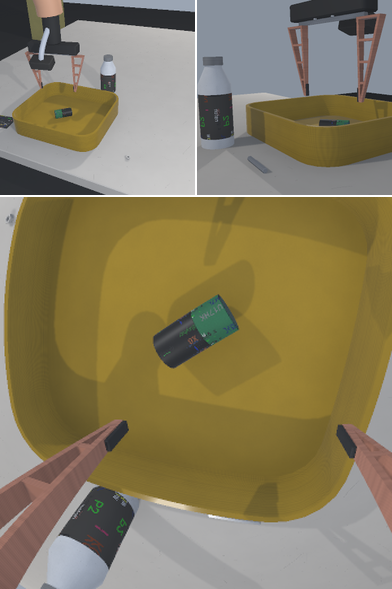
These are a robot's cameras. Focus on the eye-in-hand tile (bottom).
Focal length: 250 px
Of the battery located at <194, 332> and point <156, 444>, which lies nearer to the camera? Format: JSON
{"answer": "battery located at <194, 332>"}
Between point <153, 329> and the battery located at <194, 332>, what's the distance? (Unit: centimeters) Format: JSON
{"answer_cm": 4.5}
please estimate depth for the bottle located at <86, 548>
(Unit: centimeters) Format: JSON
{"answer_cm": 16.2}
